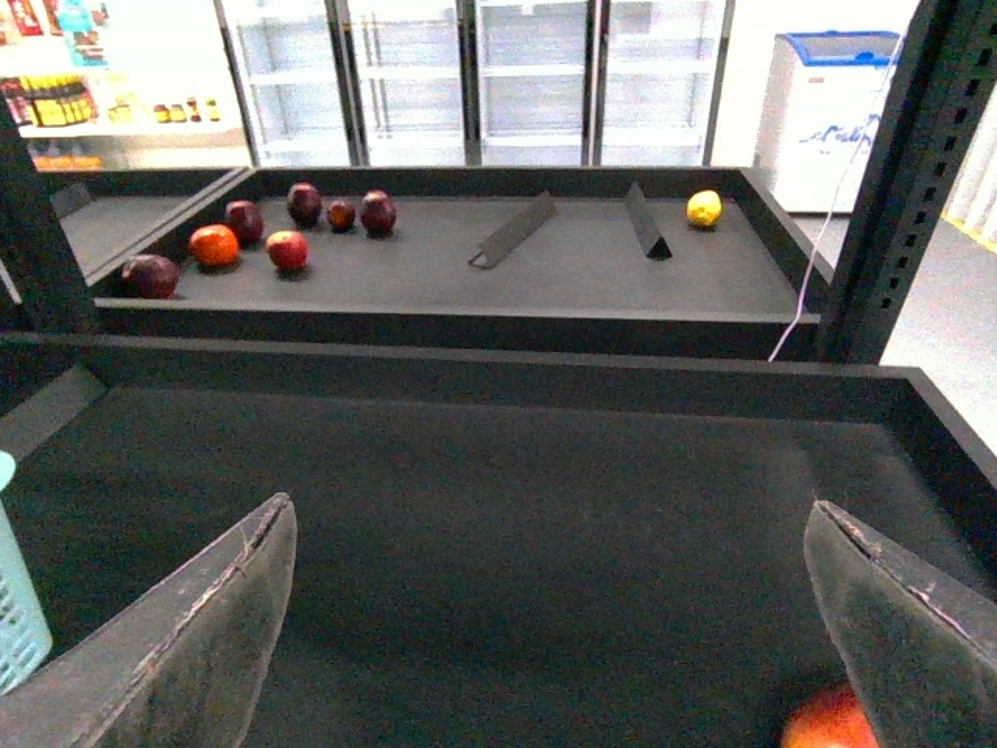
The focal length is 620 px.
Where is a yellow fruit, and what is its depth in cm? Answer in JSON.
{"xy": [704, 208], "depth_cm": 127.7}
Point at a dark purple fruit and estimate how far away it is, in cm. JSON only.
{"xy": [151, 276], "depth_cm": 102.0}
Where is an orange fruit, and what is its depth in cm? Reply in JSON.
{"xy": [214, 245], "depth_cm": 114.4}
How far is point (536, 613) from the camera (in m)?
0.536
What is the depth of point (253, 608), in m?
0.082
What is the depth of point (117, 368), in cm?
84.1
